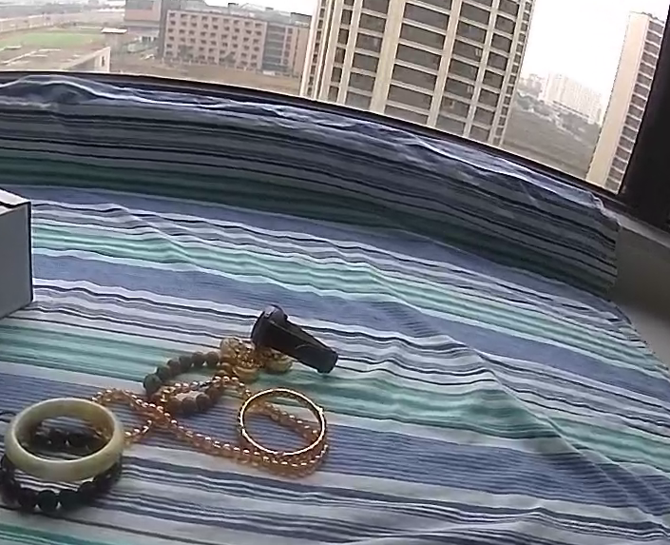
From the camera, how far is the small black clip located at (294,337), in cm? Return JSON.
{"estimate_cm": 48.1}
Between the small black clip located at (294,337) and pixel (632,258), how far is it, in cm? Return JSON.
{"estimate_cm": 73.0}
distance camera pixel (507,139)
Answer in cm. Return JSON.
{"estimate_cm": 104.1}
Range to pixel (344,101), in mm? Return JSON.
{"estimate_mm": 978}
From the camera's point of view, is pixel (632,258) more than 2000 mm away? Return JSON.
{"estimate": false}
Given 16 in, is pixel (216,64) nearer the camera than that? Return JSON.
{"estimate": false}
